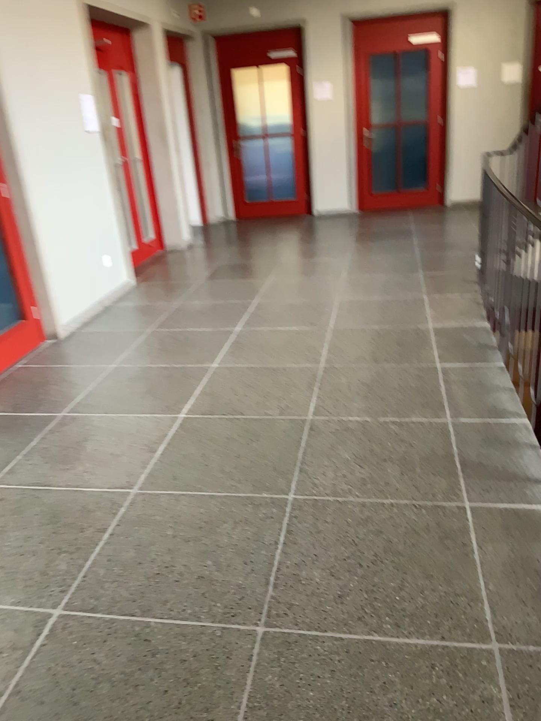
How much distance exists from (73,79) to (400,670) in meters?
4.80

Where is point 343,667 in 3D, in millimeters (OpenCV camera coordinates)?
(205, 880, 1715)

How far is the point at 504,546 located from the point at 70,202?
4.07 metres

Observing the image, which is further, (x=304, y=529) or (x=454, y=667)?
(x=304, y=529)

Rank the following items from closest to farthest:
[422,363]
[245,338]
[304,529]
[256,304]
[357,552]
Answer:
[357,552], [304,529], [422,363], [245,338], [256,304]

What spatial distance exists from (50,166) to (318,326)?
7.71ft

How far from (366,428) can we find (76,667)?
165cm

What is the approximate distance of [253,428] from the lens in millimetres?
3027

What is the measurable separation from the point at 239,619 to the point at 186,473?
90 centimetres

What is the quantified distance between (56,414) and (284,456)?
1393 millimetres

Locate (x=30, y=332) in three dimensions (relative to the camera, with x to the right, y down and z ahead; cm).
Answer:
(-175, -19, 438)

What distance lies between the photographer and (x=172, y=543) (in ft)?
7.43

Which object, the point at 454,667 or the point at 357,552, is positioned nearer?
the point at 454,667

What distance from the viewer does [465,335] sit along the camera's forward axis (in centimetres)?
395

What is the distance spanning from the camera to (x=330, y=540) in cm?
221

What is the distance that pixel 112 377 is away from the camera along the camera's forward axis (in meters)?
3.76

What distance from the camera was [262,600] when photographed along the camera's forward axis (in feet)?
6.46

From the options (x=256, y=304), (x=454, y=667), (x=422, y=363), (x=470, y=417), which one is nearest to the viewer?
(x=454, y=667)

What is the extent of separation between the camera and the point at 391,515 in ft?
7.58

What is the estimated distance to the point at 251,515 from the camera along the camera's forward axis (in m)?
2.39

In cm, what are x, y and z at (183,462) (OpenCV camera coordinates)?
(-41, 48, 279)

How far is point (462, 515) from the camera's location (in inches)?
89.6

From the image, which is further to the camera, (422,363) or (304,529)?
(422,363)
